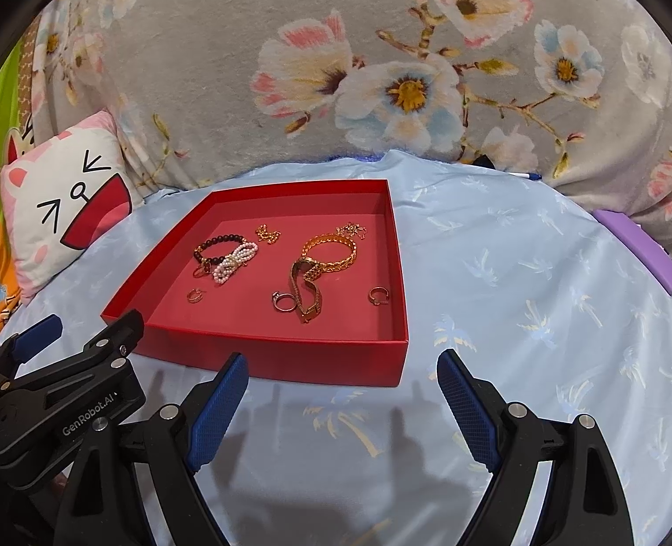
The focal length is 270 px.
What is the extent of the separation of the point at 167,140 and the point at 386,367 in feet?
1.939

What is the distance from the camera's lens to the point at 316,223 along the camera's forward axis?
1.116 feet

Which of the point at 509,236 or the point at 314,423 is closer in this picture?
the point at 314,423

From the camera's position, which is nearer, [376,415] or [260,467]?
[260,467]

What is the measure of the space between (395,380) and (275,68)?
47.2 centimetres

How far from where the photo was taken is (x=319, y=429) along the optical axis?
144 millimetres

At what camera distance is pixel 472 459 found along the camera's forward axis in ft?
0.377

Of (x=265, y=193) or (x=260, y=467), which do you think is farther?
(x=265, y=193)

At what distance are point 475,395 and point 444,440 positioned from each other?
8.0cm

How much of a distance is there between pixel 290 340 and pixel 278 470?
7.9 centimetres

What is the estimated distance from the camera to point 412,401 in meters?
0.154

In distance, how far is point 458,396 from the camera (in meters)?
0.086

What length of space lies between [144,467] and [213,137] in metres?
0.531

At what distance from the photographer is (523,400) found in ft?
0.451

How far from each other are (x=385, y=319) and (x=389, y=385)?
0.196 ft

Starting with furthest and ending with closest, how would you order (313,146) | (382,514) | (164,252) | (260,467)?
(313,146)
(164,252)
(260,467)
(382,514)

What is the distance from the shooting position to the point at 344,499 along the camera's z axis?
0.108m

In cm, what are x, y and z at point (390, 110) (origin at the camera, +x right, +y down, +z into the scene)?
(9.0, -27.6, 39.8)

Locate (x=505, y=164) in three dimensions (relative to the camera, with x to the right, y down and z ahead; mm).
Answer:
(325, -215, 425)

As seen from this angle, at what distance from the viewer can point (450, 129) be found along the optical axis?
1.334ft

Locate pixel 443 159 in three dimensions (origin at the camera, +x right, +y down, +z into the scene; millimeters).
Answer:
(201, -216, 455)

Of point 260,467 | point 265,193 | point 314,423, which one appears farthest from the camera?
point 265,193

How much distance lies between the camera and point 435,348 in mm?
185
